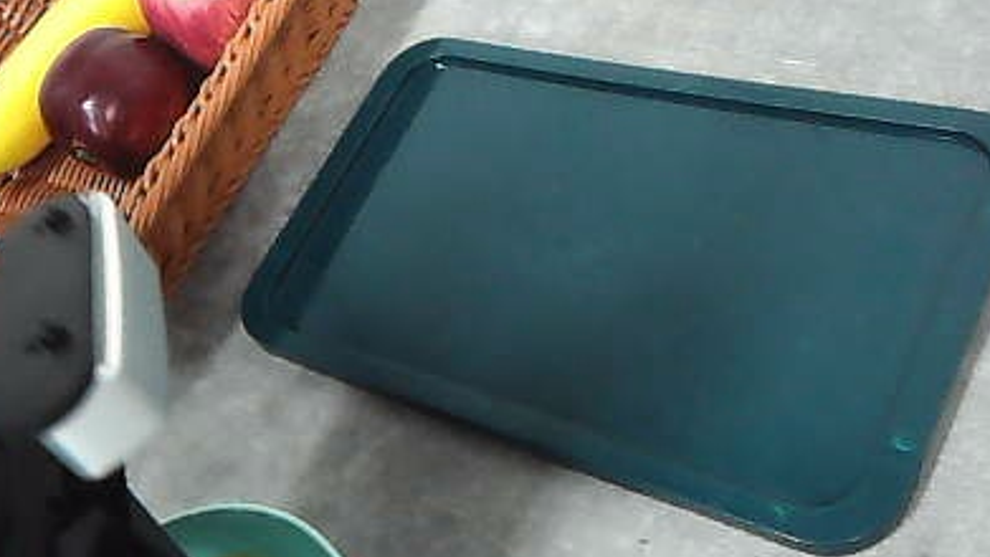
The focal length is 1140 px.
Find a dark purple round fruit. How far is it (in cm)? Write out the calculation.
Location: (115, 94)
Opposite edges: (74, 155), (151, 39)
Span in pixels = sqrt((151 - 74)**2 + (155 - 39)**2) = 139 px
True span ~ 6.2 cm
Distance from the camera = focal length * true span / span in pixels = 1140 * 6.2 / 139 = 50.8 cm
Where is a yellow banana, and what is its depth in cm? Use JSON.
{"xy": [1, 125], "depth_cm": 53.3}
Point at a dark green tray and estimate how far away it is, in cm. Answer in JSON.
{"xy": [705, 289], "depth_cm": 39.4}
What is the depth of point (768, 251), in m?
0.391
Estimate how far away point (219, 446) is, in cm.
44.7
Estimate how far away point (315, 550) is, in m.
0.340
